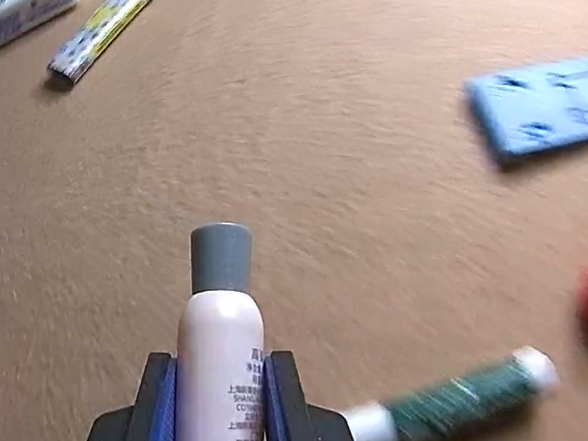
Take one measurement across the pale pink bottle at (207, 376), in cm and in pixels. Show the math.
True size ≈ 1.8 cm
Opposite edges: (177, 377), (261, 376)
Apparent size = √((261 - 177)² + (377 - 376)²) = 84 px
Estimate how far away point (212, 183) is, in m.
0.212
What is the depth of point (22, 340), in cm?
20.8
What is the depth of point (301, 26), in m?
0.235
